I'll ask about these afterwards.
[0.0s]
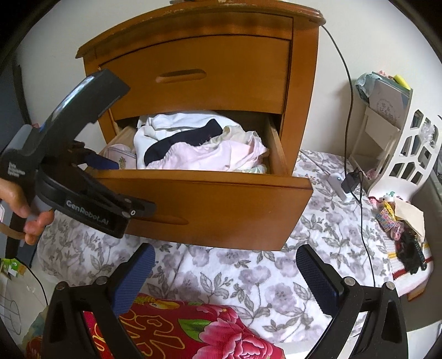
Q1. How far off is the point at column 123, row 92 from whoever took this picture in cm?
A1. 9.0 cm

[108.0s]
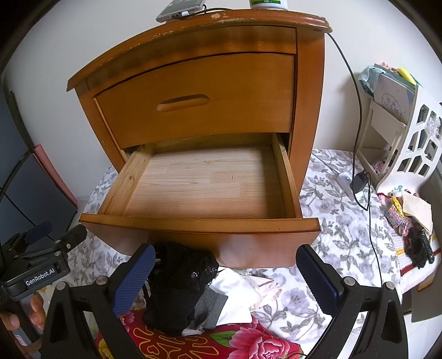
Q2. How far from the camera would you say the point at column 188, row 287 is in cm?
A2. 18.9 cm

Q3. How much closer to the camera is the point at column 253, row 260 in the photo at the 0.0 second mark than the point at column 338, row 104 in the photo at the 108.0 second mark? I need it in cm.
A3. 13.6 cm

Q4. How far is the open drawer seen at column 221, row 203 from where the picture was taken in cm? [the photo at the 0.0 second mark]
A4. 18.4 cm

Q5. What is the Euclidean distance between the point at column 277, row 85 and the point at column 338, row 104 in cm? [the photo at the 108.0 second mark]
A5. 51.9 cm

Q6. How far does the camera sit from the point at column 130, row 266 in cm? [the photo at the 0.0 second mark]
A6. 8.2 cm

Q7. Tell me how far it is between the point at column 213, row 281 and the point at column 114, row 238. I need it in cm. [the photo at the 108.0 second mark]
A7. 19.3 cm

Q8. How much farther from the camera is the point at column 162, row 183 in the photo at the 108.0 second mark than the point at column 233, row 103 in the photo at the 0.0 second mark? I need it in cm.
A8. 10.4 cm

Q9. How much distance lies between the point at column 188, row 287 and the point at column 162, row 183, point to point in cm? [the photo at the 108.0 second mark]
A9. 26.4 cm

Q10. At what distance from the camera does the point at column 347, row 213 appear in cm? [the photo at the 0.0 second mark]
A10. 44.3 cm

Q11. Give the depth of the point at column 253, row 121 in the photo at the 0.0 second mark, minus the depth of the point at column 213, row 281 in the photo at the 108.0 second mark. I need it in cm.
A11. 12.2 cm

